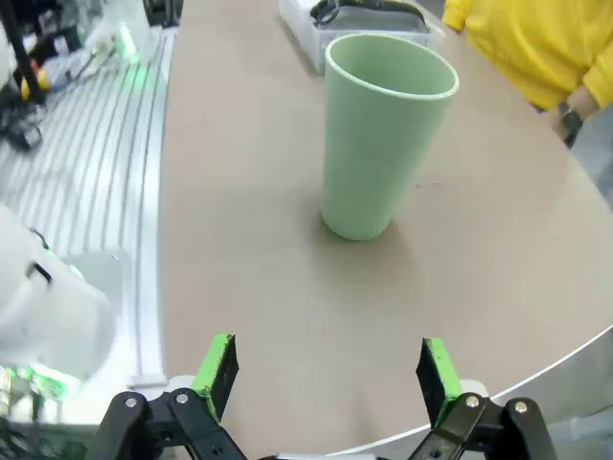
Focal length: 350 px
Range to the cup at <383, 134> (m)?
Approx. 0.198 m
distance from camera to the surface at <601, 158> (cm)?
Approx. 189.6 cm
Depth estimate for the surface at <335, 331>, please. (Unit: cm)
Approx. 26.4 cm
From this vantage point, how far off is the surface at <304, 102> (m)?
Approx. 0.426 m
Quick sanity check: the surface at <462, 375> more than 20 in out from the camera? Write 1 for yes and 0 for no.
0
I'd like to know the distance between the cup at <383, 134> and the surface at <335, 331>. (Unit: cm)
Approx. 15.2 cm
